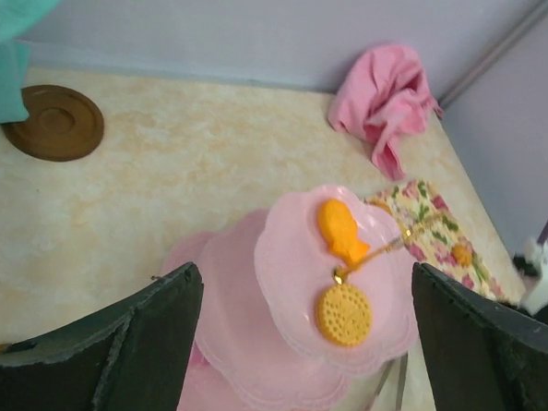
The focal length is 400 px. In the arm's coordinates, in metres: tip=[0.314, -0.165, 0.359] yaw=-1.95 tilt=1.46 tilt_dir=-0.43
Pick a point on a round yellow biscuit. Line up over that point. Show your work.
Round yellow biscuit: at (344, 314)
Where the gripper would land: (169, 404)
Gap right in the image ≈ 0.089 m
Gap up in the image ≈ 0.041 m
Image right, in the arm's axes = (cos(yaw), sin(yaw)) = (cos(-1.95), sin(-1.95)) = (-0.370, -0.929)
Image up, in the arm's axes = (-sin(yaw), cos(yaw)) = (0.929, -0.370)
Move = gap right · image right + gap up · image up = 0.089 · (-0.370, -0.929) + 0.041 · (0.929, -0.370) = (0.005, -0.098) m
New position = tip + move = (0.314, -0.165) + (0.005, -0.098) = (0.319, -0.263) m
Distance to move = √(0.005² + (-0.098)²) = 0.098 m
Lined up already (within 0.02 m)? 0.098 ≥ 0.02, so no
